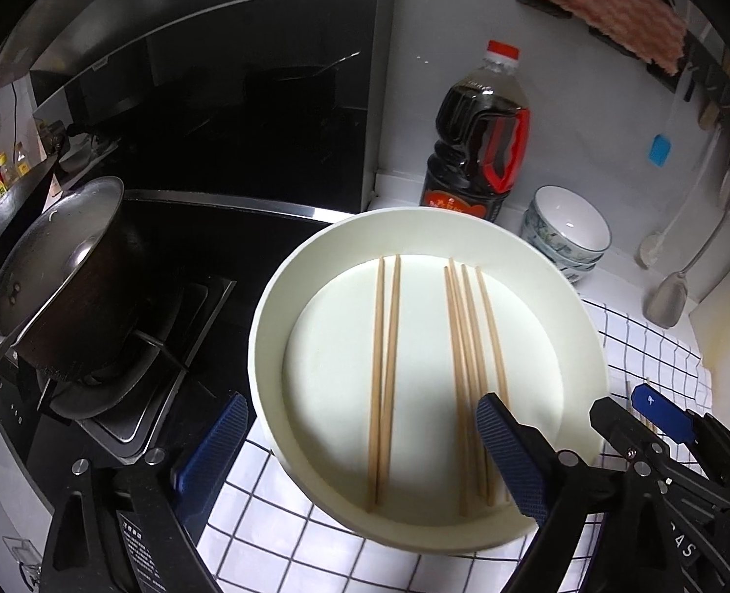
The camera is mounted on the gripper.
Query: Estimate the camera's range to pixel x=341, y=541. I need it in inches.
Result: Looks like 6.7 in.
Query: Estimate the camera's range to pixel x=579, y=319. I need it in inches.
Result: Looks like 9.1 in.
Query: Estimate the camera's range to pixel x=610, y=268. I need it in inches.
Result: Looks like 15.1 in.
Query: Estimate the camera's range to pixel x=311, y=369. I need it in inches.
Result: Looks like 9.3 in.
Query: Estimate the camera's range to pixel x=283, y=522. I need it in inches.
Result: Looks like 6.7 in.
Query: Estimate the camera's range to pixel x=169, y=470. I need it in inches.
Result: Looks like 2.3 in.
